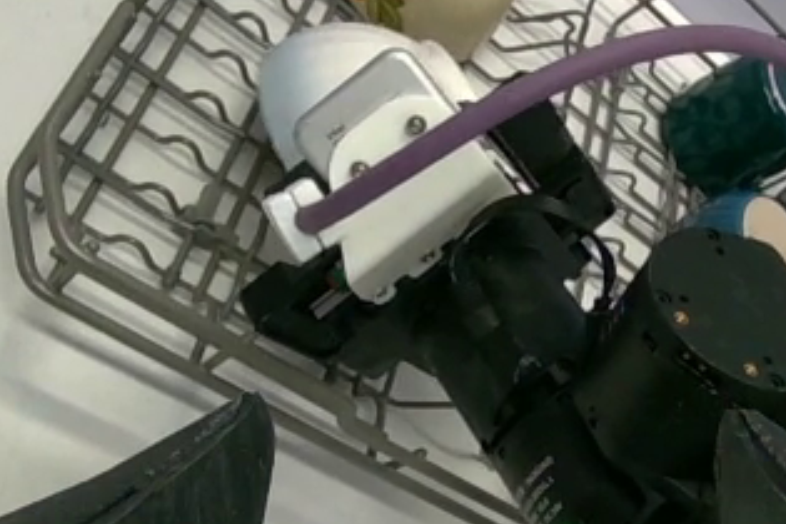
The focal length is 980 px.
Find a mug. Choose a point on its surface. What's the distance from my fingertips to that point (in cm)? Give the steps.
Where the fingertips would meet: at (491, 424), depth ≈ 14.9 cm
Mug: at (747, 121), depth ≈ 65.6 cm
Ahead = object depth - fingertip depth = 65.6 - 14.9 = 50.7 cm
Right of the fingertips ≈ 15.2 cm
Down from the fingertips ≈ -14.3 cm
Straight-line distance = sqrt(ahead^2 + right^2 + down^2) = sqrt(50.7^2 + 15.2^2 + (-14.3)^2) = 54.8 cm
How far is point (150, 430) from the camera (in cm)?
39.2
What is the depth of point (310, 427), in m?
0.437
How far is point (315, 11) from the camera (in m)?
0.526
